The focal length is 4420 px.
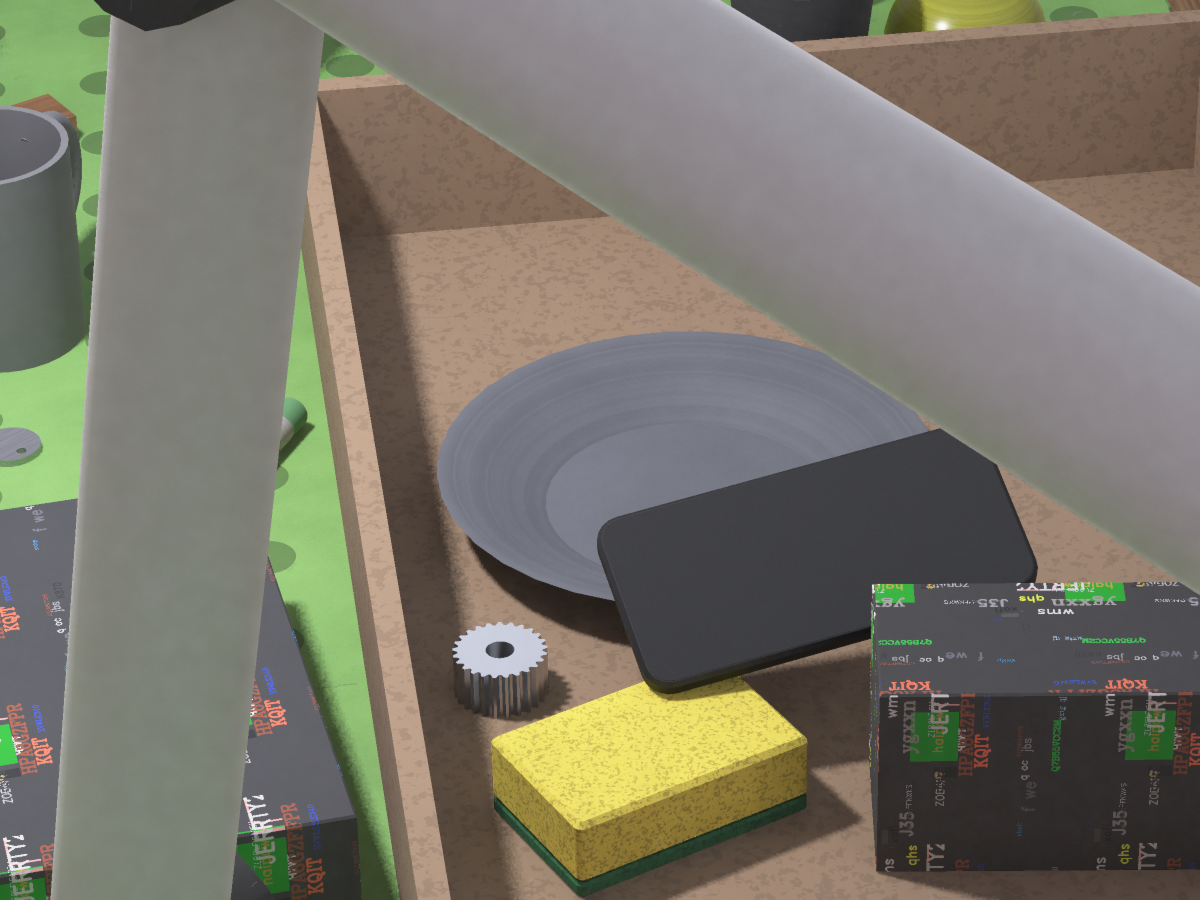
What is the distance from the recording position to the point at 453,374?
1.79 m

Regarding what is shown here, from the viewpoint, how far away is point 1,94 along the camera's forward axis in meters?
2.01

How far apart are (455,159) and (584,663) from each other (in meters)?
0.33

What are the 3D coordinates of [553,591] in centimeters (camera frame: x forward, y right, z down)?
(166.3, -1.8, 5.3)

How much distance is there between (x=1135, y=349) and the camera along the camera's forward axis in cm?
86.3

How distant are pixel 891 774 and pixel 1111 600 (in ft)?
0.33

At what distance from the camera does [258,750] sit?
4.891ft

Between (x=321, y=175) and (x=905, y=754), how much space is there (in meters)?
0.42

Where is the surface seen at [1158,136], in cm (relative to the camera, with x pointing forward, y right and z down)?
(191.3, 24.2, -13.6)

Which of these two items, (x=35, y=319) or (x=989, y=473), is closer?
(x=989, y=473)

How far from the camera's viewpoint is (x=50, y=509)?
1.62m

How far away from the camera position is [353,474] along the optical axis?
1.60m

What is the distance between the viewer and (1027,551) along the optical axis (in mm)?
1574

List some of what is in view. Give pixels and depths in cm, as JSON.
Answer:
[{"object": "mug", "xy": [39, 238], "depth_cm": 178.1}, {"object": "phone", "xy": [804, 556], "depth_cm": 157.3}]

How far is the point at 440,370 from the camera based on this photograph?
1.80 metres

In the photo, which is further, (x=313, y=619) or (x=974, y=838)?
(x=313, y=619)

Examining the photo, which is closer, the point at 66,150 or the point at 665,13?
the point at 665,13

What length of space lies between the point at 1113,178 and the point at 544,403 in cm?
31.4
